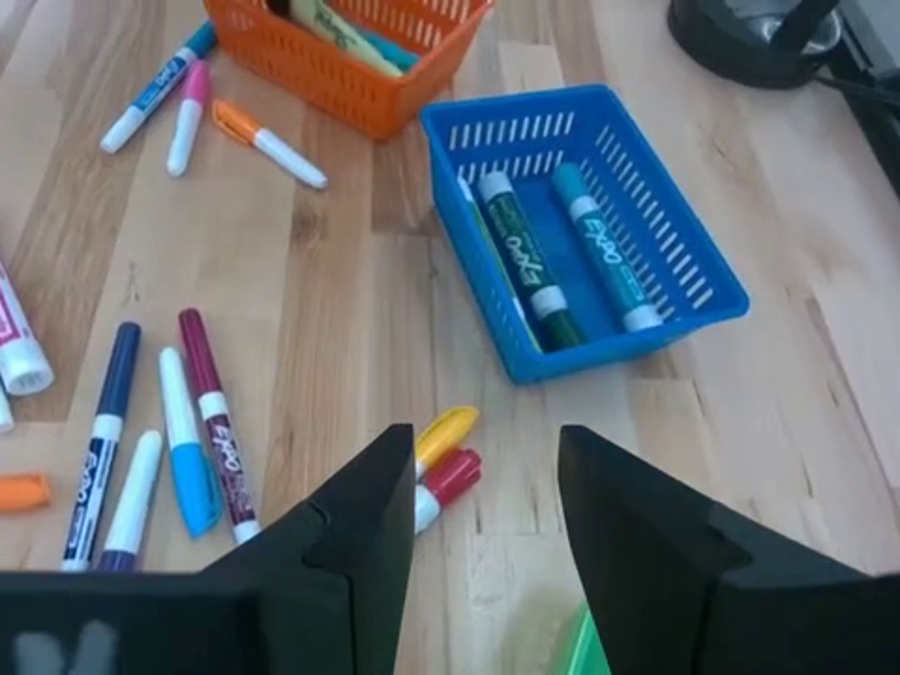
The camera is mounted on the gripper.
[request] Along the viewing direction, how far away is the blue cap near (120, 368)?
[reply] around 0.270 m
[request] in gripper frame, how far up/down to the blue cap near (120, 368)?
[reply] down: 0.050 m
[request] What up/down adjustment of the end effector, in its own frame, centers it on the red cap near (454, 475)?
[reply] down: 0.091 m
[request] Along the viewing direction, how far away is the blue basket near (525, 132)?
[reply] around 0.339 m
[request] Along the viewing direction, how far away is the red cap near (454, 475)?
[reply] around 0.263 m
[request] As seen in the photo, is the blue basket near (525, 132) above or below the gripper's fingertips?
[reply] above
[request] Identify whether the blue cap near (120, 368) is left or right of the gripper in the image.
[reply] left
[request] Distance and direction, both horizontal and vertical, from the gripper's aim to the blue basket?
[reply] right: 0.041 m and up: 0.046 m
